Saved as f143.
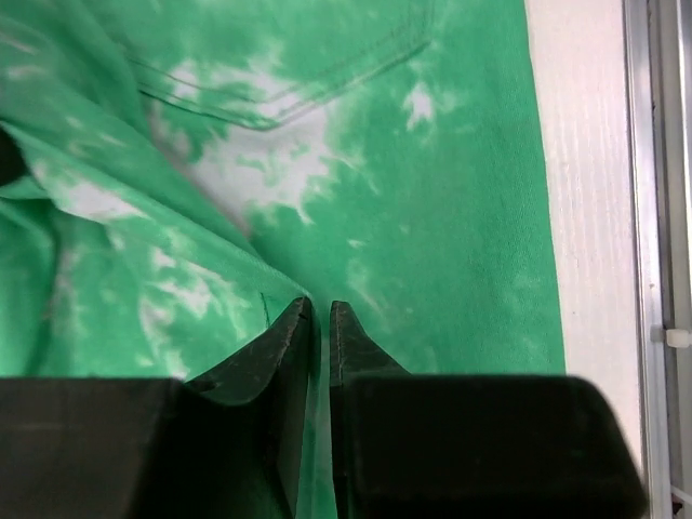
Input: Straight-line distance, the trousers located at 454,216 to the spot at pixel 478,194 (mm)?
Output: roughly 14 mm
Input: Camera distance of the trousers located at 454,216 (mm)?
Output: The camera is 174 mm from the trousers located at 454,216.
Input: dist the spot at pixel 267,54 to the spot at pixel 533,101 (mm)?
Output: 112 mm or so.
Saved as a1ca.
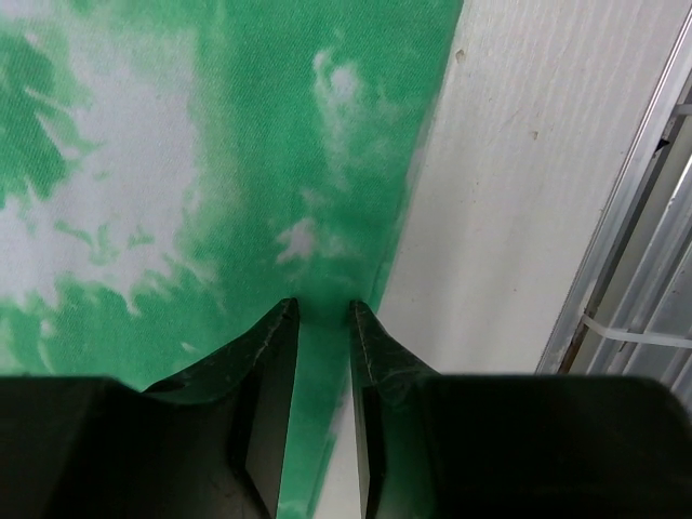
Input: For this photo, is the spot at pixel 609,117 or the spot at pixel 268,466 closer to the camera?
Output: Closer: the spot at pixel 268,466
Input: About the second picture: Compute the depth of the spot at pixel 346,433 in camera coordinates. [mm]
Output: Maybe 186 mm.
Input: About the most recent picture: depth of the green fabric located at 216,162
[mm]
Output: It's 132 mm away.
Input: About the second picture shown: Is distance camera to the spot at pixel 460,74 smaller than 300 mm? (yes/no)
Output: yes
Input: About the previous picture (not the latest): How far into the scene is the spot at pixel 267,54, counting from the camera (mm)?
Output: Roughly 168 mm.
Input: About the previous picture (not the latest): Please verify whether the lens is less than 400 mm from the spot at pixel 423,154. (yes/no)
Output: yes
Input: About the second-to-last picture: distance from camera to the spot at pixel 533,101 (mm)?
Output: 178 mm from the camera.
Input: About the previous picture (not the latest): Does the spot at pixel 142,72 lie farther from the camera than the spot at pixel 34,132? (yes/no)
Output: yes
